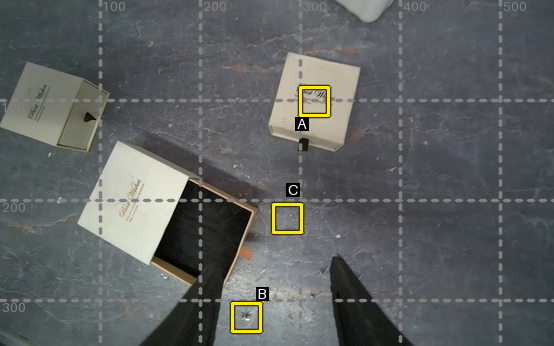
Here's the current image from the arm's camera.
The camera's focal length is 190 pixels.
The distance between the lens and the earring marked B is 8.5 inches.
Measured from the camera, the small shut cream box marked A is 8.0 inches away.
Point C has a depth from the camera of 8.9 inches.
